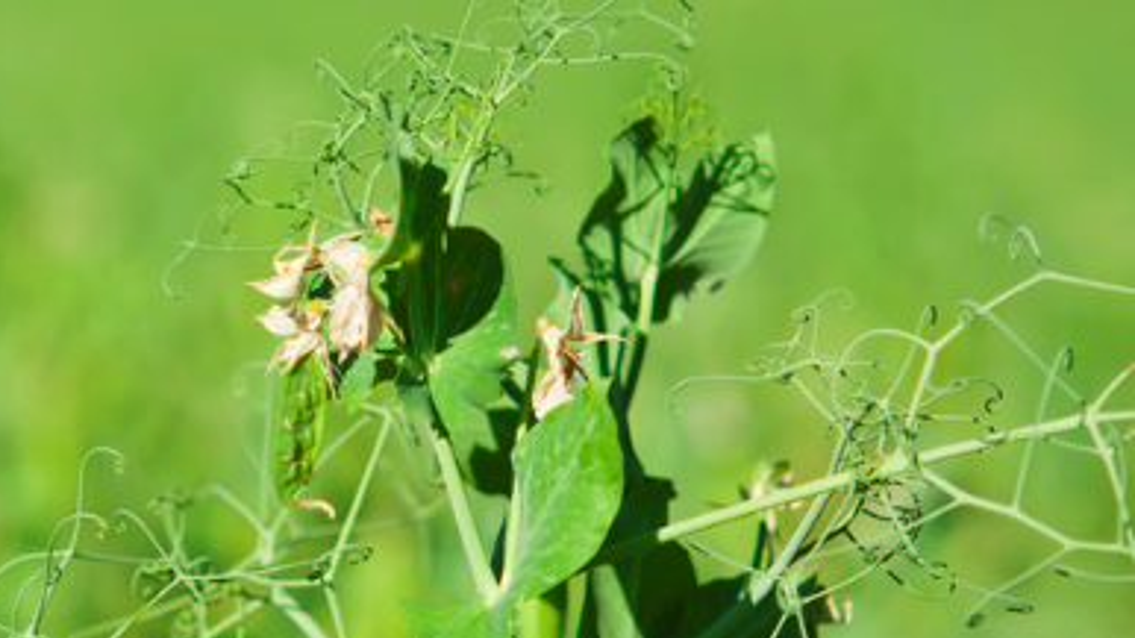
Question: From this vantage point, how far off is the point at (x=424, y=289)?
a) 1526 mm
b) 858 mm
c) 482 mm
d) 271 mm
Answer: c

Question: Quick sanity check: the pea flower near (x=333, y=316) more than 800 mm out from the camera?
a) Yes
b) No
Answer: b

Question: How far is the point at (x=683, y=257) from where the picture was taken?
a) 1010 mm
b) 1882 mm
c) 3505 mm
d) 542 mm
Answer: d

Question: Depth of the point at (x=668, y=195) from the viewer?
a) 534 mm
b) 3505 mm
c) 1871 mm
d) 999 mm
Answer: a

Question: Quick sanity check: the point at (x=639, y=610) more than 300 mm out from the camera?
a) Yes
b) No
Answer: a

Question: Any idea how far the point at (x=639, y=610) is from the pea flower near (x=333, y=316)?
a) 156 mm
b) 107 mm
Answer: b

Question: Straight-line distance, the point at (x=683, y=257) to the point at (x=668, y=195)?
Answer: 15 mm

